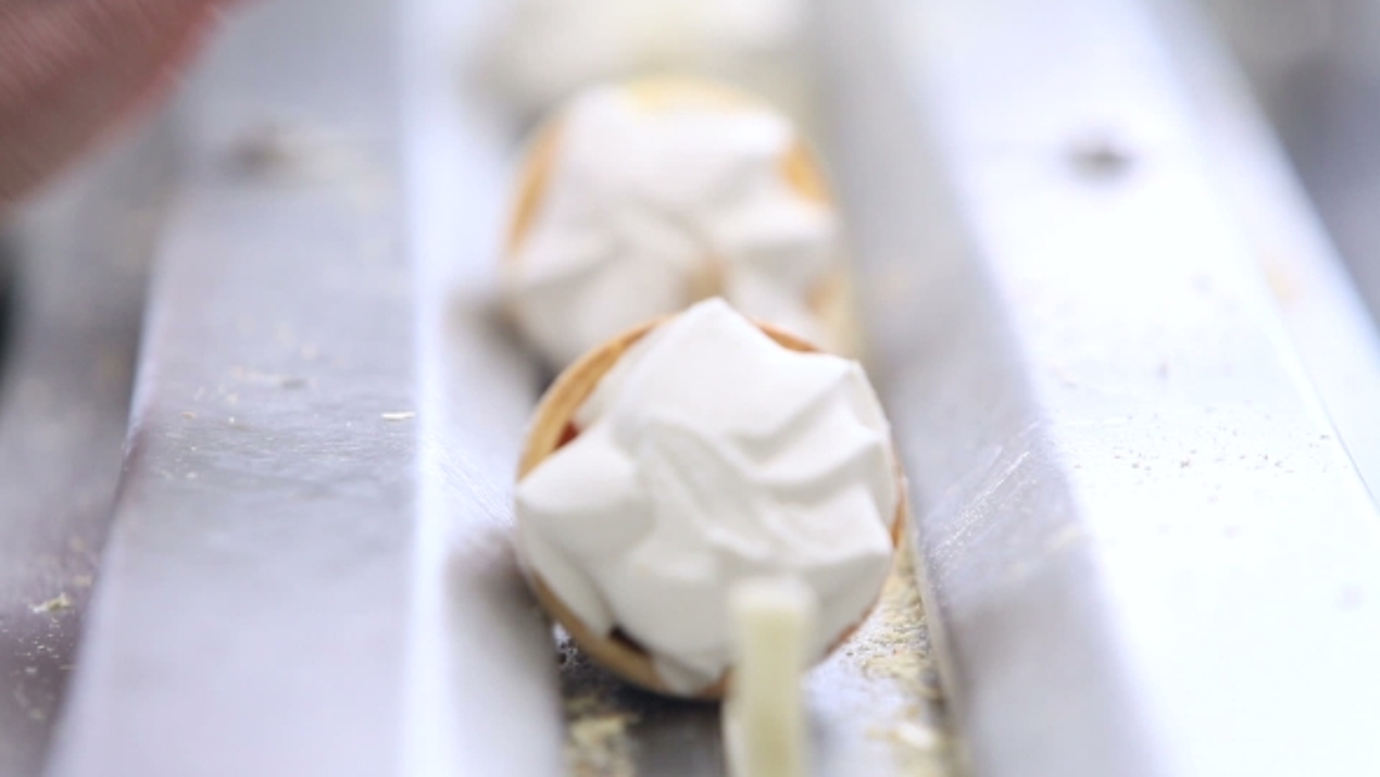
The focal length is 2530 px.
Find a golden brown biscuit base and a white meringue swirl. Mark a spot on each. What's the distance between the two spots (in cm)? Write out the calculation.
Golden brown biscuit base: at (560, 434), depth: about 35.0 cm
White meringue swirl: at (714, 492), depth: about 33.0 cm
Offset in the image plane: about 2.2 cm
Depth offset = 35.0 - 33.0 = 2.0 cm
Total distance = sqrt(offset in the image plane^2 + depth offset^2) = sqrt(2.2^2 + 2.0^2) = 3.0 cm
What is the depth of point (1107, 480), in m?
0.362
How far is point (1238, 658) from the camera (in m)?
0.330
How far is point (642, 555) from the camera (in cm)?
33.1
